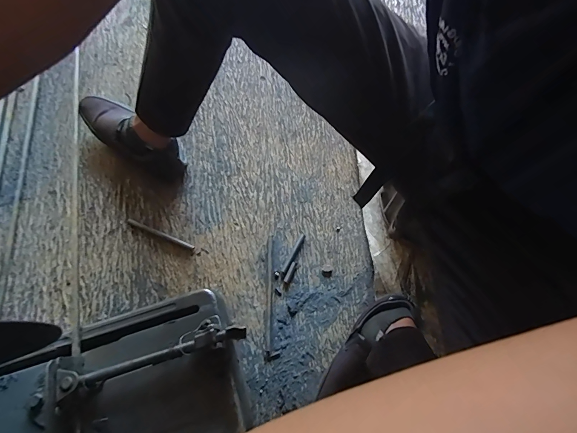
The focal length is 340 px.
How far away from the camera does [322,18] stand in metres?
0.40

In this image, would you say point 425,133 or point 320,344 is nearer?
point 425,133

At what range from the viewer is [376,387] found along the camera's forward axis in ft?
0.27

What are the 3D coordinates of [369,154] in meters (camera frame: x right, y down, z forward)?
(0.107, -0.082, 0.436)

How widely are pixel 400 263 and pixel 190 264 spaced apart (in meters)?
0.43

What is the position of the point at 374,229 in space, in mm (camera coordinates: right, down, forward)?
(186, 28, 713)

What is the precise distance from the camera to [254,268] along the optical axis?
691 mm

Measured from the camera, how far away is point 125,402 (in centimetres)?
54.3

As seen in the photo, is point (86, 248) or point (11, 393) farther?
point (86, 248)

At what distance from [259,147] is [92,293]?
0.45 m

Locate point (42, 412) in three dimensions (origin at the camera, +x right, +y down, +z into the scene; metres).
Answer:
(-0.373, 0.298, 0.538)

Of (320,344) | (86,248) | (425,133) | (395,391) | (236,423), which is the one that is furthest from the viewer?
(86,248)

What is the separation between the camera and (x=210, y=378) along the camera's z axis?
55.5cm

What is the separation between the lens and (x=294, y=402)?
0.60 m

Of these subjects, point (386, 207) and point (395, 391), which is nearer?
point (395, 391)

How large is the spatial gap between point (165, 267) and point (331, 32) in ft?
1.73

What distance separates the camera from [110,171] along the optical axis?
0.77m

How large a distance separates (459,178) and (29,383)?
69.7cm

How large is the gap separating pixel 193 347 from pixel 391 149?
424 mm

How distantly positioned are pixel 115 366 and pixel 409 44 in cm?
63.0

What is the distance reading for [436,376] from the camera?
2.98 inches

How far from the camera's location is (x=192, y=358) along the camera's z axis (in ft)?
1.84

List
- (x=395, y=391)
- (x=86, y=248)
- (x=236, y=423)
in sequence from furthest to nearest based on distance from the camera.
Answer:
(x=86, y=248) > (x=236, y=423) > (x=395, y=391)
